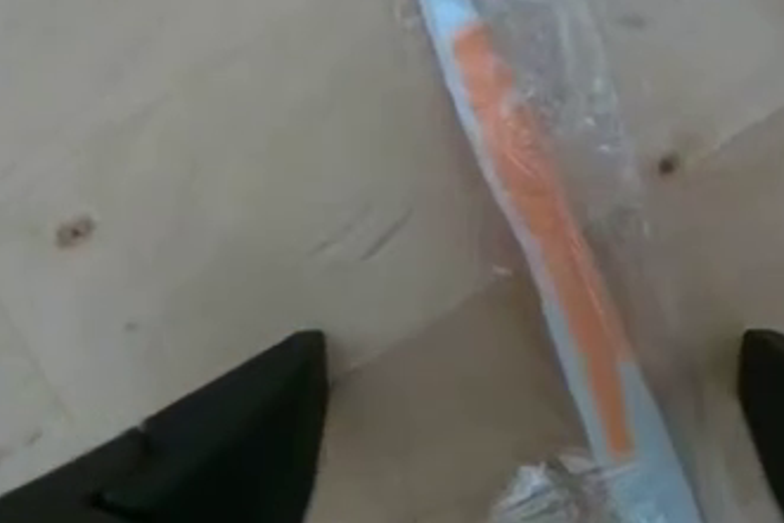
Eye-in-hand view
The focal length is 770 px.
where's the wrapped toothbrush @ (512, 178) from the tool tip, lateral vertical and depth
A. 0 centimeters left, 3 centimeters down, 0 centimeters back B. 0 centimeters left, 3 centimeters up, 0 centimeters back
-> B
